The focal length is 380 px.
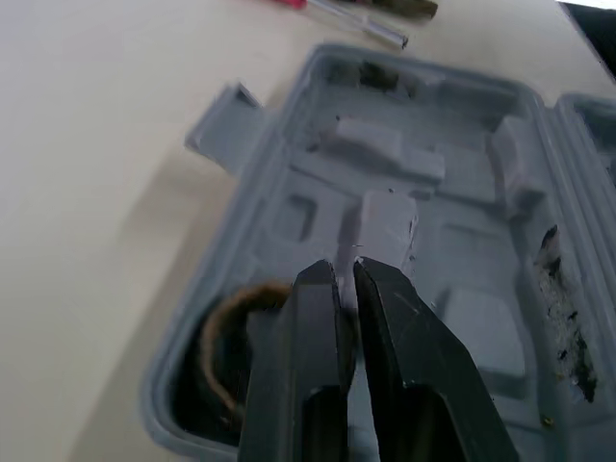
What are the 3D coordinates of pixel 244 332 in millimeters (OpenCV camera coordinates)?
(-17, 27, 100)

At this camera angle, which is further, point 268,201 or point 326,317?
point 268,201

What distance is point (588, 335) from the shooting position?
106 millimetres

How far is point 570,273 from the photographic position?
0.119 metres

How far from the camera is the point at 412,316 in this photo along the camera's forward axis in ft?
0.227

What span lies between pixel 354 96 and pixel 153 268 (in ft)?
0.431

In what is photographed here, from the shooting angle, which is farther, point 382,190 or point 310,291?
point 382,190

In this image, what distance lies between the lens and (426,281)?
0.127 meters

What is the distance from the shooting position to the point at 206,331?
95 mm

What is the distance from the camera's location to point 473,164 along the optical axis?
0.544 feet

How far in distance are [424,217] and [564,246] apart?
0.046 meters

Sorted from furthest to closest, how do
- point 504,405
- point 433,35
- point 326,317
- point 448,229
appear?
point 433,35 → point 448,229 → point 504,405 → point 326,317

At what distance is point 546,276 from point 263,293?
0.314 feet

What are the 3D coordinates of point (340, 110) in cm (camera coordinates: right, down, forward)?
(1.6, -5.8, 18.4)

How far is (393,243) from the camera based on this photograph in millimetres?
122

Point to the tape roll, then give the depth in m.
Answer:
(218, 333), 0.096 m

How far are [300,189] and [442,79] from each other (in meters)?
0.102

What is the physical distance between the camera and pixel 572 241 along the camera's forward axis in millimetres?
125
